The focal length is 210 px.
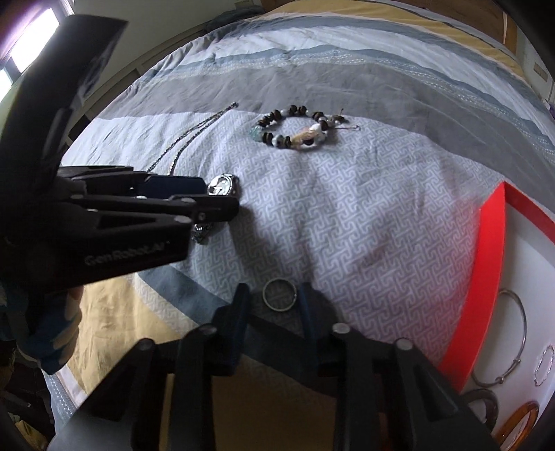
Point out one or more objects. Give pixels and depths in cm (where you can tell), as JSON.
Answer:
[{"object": "watch", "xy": [224, 186], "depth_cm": 16.1}, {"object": "necklace", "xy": [194, 134]}]

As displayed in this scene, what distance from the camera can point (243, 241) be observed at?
13.9 centimetres

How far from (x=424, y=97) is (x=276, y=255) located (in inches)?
9.99

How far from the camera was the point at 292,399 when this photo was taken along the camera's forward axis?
0.291ft

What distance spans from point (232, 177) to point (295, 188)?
2.07 inches

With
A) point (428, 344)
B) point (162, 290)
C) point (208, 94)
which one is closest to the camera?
point (428, 344)

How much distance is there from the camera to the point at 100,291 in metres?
0.152

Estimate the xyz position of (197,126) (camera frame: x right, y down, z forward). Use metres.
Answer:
(-0.095, -0.132, 0.226)

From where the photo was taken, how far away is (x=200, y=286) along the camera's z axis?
0.133 m

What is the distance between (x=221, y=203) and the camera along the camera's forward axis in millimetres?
135

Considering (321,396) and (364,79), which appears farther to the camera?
(364,79)

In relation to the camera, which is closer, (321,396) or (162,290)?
(321,396)

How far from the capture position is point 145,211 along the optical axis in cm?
8.7

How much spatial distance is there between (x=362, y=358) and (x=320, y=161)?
0.134m

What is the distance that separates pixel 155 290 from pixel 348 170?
0.552 feet

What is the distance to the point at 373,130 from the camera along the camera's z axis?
0.155 meters

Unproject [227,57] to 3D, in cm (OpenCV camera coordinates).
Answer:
(-11.3, -42.6, 37.6)

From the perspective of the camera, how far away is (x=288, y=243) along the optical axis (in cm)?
12.9
